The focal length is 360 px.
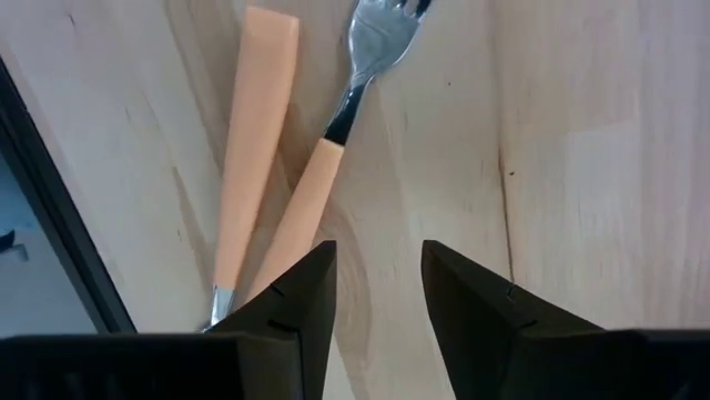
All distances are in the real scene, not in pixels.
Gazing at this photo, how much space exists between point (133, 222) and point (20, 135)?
0.055 meters

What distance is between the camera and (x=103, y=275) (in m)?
0.167

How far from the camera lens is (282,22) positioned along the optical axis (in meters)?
0.120

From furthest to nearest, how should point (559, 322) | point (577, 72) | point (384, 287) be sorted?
point (384, 287), point (577, 72), point (559, 322)

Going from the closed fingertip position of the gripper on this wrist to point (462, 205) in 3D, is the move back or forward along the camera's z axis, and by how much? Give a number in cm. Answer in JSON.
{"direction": "forward", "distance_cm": 3.5}

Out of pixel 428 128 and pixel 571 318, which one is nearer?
pixel 571 318

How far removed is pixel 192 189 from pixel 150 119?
0.104 feet

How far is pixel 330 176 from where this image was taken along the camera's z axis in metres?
0.139

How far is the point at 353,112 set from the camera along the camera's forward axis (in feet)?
0.441

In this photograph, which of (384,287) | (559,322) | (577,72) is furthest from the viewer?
(384,287)

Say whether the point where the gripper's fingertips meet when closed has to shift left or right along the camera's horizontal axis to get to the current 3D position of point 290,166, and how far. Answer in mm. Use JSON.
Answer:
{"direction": "left", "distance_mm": 36}

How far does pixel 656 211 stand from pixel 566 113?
0.178 ft

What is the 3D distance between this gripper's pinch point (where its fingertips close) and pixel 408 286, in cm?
5.3

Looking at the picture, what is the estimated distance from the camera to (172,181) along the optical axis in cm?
15.0

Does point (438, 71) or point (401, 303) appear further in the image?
point (401, 303)

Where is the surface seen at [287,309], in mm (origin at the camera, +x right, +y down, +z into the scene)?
(-12, 20, 65)

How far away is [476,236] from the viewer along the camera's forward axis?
0.147 m

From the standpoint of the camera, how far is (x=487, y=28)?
124mm

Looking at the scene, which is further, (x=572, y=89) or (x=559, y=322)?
(x=572, y=89)

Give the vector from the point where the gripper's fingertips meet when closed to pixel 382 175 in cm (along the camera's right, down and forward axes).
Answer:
(0.0, -2.8, 3.3)

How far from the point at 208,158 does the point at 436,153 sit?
9.1cm

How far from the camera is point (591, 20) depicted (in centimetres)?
12.1

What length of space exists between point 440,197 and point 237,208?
0.081m

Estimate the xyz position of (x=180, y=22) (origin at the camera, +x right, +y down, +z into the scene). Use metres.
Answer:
(-0.064, -0.064, 0.131)

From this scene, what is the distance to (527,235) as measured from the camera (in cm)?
14.6

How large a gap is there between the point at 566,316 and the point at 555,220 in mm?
90

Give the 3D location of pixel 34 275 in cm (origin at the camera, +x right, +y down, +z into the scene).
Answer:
(-15.0, 3.6, 16.7)
